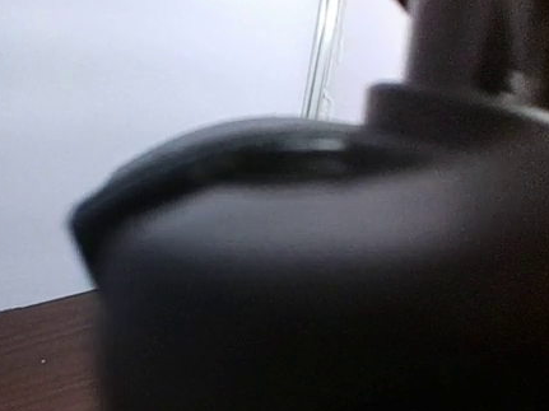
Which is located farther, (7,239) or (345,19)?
(345,19)

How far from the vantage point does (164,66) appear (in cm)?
64.2

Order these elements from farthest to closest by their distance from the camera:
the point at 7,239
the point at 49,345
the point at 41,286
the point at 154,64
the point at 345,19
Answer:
the point at 345,19 → the point at 154,64 → the point at 41,286 → the point at 7,239 → the point at 49,345

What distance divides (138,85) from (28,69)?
6.95 inches

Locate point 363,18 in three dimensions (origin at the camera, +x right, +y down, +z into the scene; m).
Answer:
(0.194, -0.404, 0.855)

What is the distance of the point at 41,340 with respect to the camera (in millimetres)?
465

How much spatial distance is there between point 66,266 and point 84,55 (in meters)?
0.31

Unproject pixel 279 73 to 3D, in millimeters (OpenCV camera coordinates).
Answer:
(12, -272, 855)

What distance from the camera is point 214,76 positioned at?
0.72 meters

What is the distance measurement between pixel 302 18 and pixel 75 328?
2.449 ft

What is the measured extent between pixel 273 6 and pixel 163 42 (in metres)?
0.27

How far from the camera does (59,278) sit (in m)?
0.57

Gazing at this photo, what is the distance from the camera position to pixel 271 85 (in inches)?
33.46

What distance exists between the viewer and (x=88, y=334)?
1.655 ft

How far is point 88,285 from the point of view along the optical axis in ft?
2.02

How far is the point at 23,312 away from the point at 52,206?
0.513ft

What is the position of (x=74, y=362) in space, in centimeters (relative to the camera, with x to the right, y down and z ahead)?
(-23.5, 18.2, 44.2)

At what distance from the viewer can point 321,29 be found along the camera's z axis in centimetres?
90.3

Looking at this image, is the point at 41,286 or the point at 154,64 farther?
the point at 154,64

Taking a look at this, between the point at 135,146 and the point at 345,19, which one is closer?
the point at 135,146

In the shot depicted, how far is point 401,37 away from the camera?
0.81 meters

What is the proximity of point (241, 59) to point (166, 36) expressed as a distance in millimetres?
174

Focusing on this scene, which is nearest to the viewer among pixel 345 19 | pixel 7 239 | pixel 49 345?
pixel 49 345
